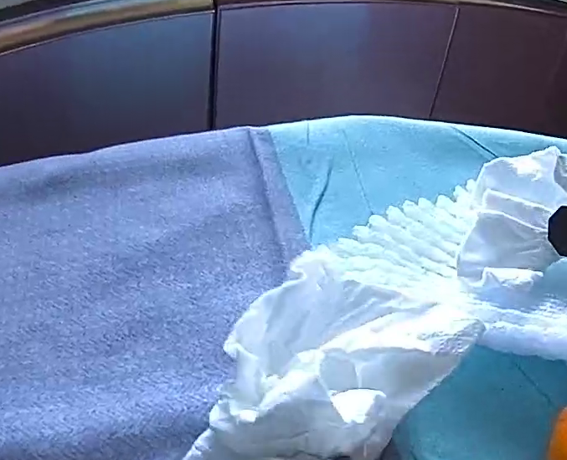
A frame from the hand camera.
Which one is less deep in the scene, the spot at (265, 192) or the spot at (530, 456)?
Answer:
The spot at (530, 456), I think.
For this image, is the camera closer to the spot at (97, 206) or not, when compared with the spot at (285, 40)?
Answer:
Yes.
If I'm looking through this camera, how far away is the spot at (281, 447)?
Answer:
Roughly 0.109 meters from the viewpoint.
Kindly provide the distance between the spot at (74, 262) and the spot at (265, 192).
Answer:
Around 0.082 meters, point to point.
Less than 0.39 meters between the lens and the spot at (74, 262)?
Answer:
Yes.
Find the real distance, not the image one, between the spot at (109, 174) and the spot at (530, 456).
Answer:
Roughly 0.196 meters.
